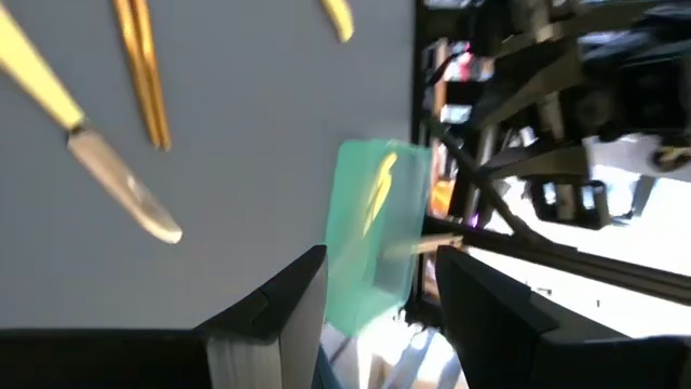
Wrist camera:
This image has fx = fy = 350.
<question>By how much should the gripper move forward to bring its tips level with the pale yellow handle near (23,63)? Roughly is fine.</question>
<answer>Approx. 9 cm</answer>
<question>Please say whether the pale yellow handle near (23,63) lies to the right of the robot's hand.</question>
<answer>No</answer>
